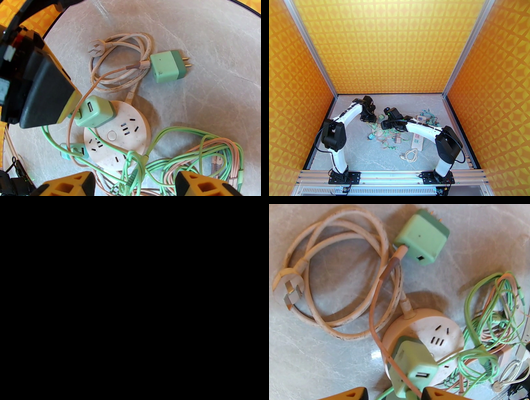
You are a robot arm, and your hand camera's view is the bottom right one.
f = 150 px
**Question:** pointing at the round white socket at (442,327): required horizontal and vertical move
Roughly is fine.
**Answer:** Right by 0.05 meters and up by 0.01 meters.

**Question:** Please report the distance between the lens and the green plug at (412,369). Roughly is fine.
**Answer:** 0.10 meters.

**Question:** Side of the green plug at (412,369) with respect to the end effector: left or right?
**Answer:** Right.

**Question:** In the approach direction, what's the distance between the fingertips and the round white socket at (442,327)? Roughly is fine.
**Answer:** 0.07 meters.

